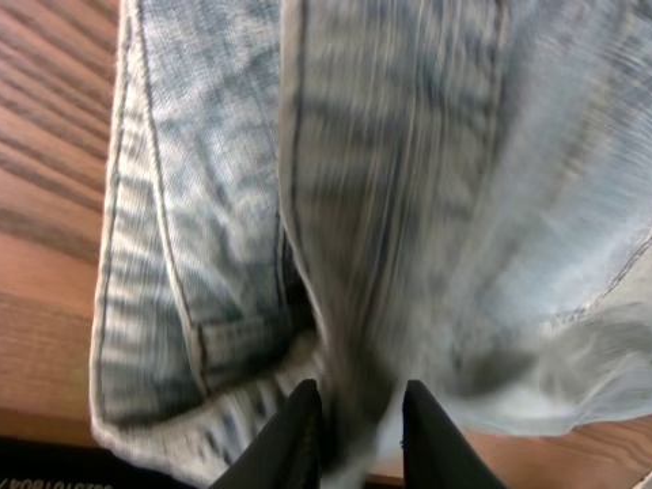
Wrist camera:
How far away from the viewer does the spot at pixel column 510, row 337 sit (cm)? Just the number.
Answer: 24.0
How far away from the viewer does the spot at pixel column 607, row 113 sit (cm)? Just the number.
Answer: 17.4
How far away from the viewer does the spot at pixel column 416, row 150 sit (cm)? Just the number.
Answer: 16.2
How far away from the viewer does the spot at pixel column 23, row 224 sit (cm)? Just the number.
Answer: 15.2
How far away from the viewer does the spot at pixel column 67, row 129 sit (cm)? Just the number.
Answer: 13.8
How far away from the viewer does the spot at pixel column 87, row 64 sit (cm)? Just the number.
Answer: 12.8
What's the range from the camera to the spot at pixel column 315, row 128 (cm)? Just the number.
Answer: 14.9
